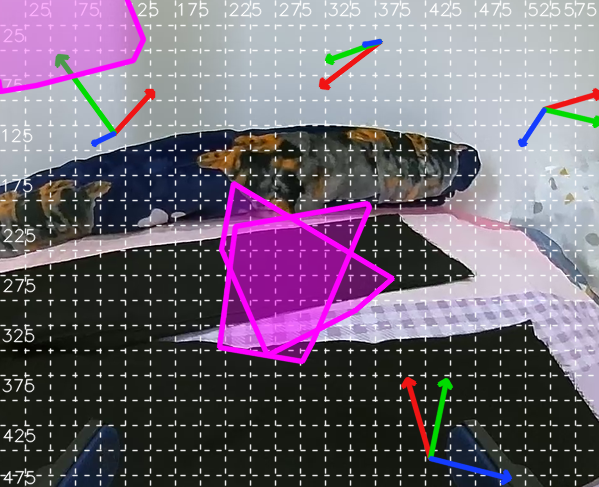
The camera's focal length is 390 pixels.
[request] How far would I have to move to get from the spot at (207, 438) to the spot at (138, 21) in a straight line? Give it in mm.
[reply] 633 mm
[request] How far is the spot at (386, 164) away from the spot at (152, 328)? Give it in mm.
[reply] 416 mm
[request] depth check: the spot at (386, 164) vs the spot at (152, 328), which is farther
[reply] the spot at (386, 164)
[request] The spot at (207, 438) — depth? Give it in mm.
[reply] 245 mm
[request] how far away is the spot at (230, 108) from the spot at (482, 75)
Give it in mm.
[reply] 493 mm
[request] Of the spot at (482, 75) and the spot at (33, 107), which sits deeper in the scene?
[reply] the spot at (482, 75)
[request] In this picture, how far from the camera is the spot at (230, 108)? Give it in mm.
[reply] 641 mm
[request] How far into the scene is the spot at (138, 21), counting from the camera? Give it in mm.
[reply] 544 mm
